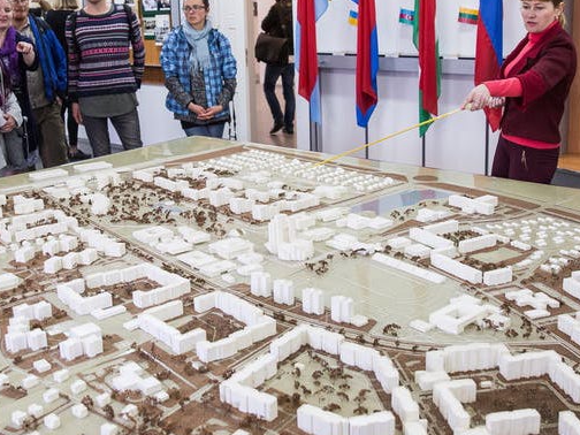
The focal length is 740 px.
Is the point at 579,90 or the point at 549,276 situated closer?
the point at 549,276

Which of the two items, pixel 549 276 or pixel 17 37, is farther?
pixel 17 37

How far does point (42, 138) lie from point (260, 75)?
9.31m

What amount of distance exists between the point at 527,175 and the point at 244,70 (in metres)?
5.37

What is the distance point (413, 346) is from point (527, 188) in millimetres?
1767

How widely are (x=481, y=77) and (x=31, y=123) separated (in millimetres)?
3501

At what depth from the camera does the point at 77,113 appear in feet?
20.3

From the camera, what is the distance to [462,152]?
6.57 m

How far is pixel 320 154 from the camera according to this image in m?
4.55

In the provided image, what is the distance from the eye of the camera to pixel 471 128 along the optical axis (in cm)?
645

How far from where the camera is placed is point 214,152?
15.9ft

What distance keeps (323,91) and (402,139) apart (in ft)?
3.55

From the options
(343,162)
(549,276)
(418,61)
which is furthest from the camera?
(418,61)

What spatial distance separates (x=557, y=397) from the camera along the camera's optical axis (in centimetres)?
183

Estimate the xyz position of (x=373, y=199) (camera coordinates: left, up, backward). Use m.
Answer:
(-0.41, 0.09, -3.61)

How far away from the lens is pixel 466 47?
6212mm

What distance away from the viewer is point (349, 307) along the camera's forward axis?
228cm

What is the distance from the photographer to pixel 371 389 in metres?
1.90

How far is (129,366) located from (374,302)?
0.84 metres

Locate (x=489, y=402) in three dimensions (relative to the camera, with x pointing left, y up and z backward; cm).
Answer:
(-49, -45, -181)

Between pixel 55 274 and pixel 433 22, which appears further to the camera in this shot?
pixel 433 22

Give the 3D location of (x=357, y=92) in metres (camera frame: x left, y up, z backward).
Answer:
(-0.60, 1.12, -6.63)

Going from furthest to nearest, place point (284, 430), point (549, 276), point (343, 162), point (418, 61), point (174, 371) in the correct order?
1. point (418, 61)
2. point (343, 162)
3. point (549, 276)
4. point (174, 371)
5. point (284, 430)
